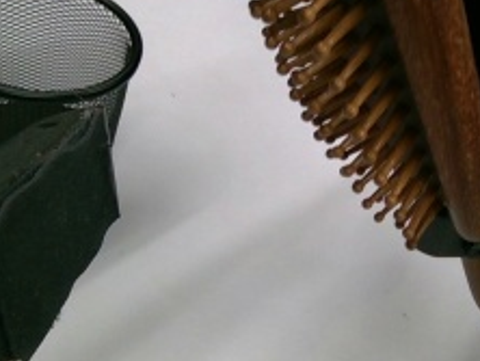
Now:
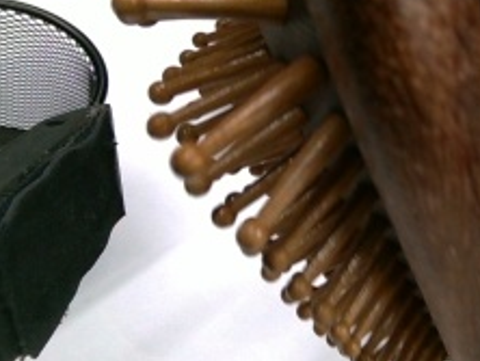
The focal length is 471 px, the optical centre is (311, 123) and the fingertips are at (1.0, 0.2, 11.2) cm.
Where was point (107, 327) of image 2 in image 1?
[138, 277]
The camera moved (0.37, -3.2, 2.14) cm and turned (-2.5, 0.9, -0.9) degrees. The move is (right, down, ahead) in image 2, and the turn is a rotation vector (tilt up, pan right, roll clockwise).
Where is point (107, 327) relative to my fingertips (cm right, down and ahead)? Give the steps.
In image 1: (138, 277)
Lens distortion: small
Without the rotation = (138, 277) rotated by (2.5, -0.9, 0.9) degrees = (130, 253)
Shift in y = 253 - 327 = -74 px
Pixels from centre = 253 - 123 = 130 px
Depth = (focal length * move down - pixels from centre * move ahead) / shift = (471 * (-3.2) - 130 * 2.14) / (-74) = (-1507.2 - 278.2) / (-74) = -1785.4 / (-74) = 24.1 cm
Right of the camera ~ -10.6 cm
Down from the camera ~ 10.6 cm
Offset = (right, down, depth) - fingertips = (-10.6, 10.6, 24.1) - (1.0, 0.2, 11.2) = (-11.6, 10.4, 12.9) cm
Would the fingertips close on that exact spot? no
